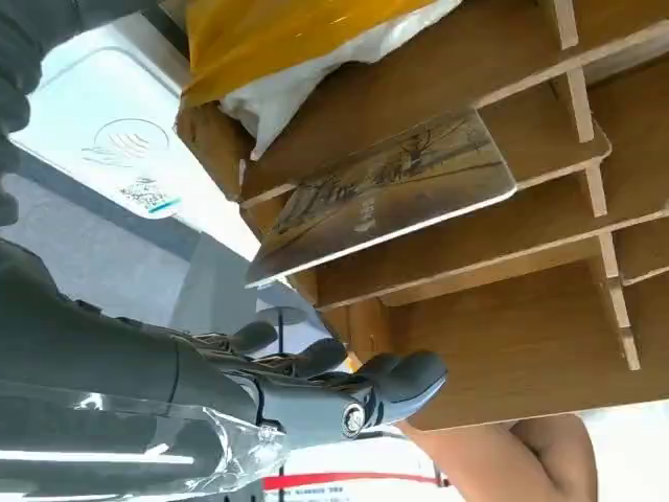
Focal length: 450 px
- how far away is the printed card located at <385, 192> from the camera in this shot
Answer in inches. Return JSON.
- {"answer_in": 3.7}
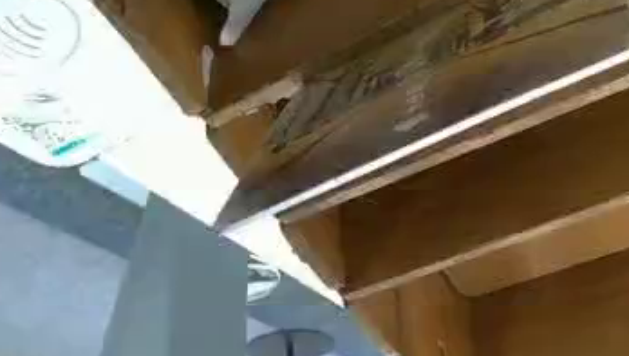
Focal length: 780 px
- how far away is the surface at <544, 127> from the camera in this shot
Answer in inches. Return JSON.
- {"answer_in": 6.5}
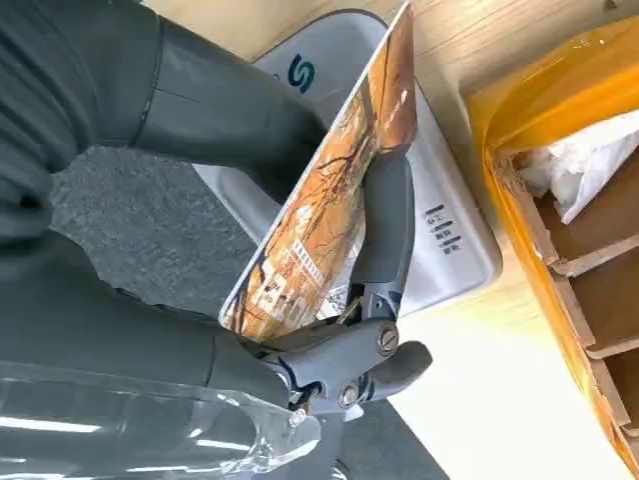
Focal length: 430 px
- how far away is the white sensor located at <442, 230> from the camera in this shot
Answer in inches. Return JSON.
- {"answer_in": 6.6}
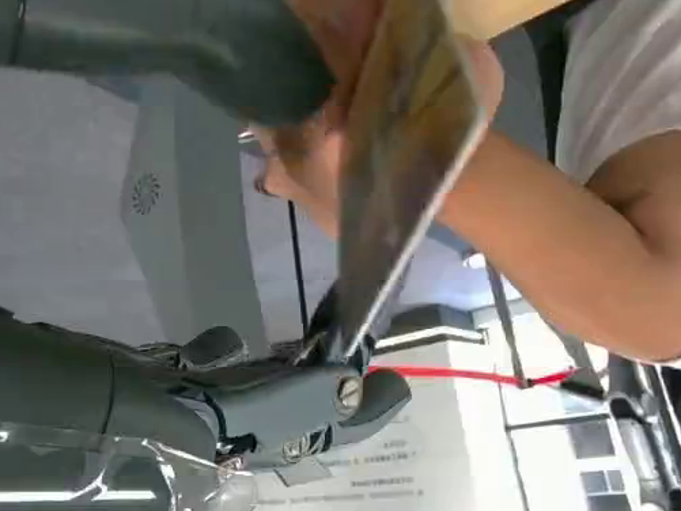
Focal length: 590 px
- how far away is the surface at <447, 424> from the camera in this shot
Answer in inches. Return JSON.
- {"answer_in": 164.9}
